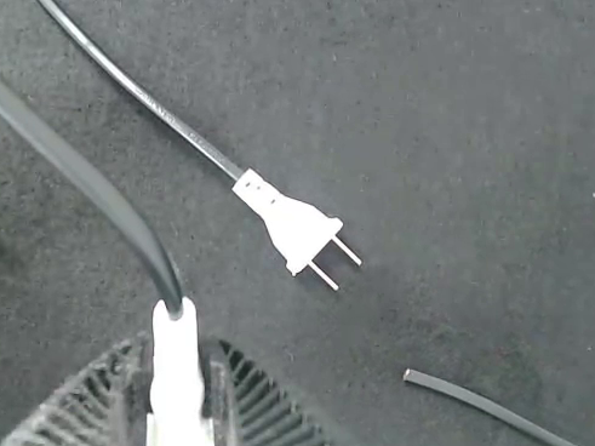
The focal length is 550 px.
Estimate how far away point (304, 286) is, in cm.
19.8
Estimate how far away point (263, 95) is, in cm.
20.7
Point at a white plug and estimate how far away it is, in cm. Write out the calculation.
Pixel: (177, 411)
Endpoints: (150, 388), (204, 388)
Span in the image = 204 − 150 = 54 px
True span ≈ 1.1 cm
Distance from the camera = focal length × true span ÷ span in the image = 550 × 1.1 ÷ 54 = 11.2 cm
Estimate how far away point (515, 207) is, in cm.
20.1
